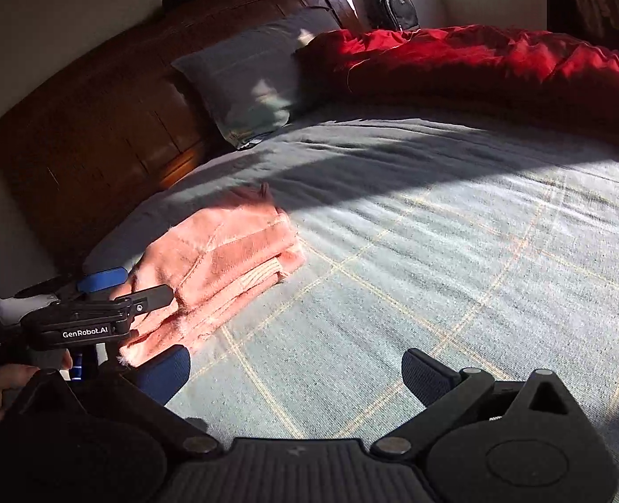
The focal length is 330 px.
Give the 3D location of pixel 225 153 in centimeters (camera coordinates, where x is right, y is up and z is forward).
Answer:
(-26.5, 31.5, 100.1)

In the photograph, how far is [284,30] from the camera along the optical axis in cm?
96.3

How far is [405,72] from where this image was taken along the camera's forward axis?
71.9cm

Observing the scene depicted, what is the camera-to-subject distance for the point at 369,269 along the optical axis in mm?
366

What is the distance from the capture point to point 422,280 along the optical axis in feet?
1.074

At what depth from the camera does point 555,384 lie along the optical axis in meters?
0.069

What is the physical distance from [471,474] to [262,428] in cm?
24.9

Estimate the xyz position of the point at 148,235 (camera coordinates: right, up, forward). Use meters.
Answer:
(-0.366, 0.041, 0.693)

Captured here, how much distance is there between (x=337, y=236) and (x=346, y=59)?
748mm

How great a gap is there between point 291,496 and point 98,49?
118.8cm

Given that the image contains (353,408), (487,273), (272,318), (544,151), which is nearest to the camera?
(353,408)

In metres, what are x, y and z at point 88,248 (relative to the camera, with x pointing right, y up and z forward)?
(-0.686, 0.021, 0.865)

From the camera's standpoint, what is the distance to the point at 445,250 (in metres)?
0.347

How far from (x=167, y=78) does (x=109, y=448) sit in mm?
1116

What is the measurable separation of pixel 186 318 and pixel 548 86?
723 mm

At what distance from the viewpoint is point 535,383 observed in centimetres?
7.1

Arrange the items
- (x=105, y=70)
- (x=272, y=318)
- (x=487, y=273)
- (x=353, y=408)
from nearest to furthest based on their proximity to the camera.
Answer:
(x=353, y=408) → (x=487, y=273) → (x=272, y=318) → (x=105, y=70)

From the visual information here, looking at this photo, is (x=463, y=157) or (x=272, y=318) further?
(x=463, y=157)

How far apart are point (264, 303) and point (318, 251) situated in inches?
3.88

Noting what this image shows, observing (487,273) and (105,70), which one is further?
(105,70)

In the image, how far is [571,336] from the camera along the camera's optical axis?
0.210m

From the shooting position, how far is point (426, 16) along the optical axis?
5.461 ft

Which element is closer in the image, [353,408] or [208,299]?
[353,408]
